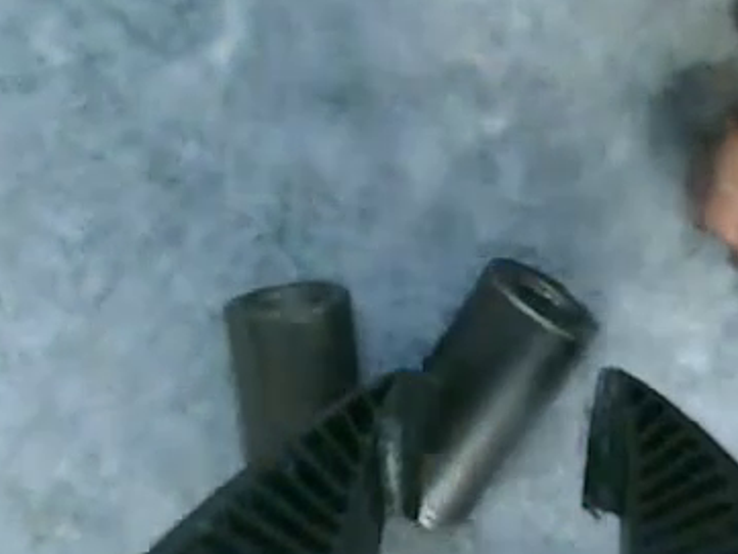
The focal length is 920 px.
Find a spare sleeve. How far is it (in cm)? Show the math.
Location: (289, 358)
Opposite edges: (233, 378), (359, 361)
Apparent size = sqrt((359 - 233)**2 + (378 - 361)**2) = 127 px
Physical size ~ 1.7 cm
Depth = focal length * physical size / apparent size = 920 * 1.7 / 127 = 12.3 cm
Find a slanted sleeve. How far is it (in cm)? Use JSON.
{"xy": [516, 328], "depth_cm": 12.2}
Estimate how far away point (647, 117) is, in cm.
12.5
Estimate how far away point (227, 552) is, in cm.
9.2
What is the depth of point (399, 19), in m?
0.128
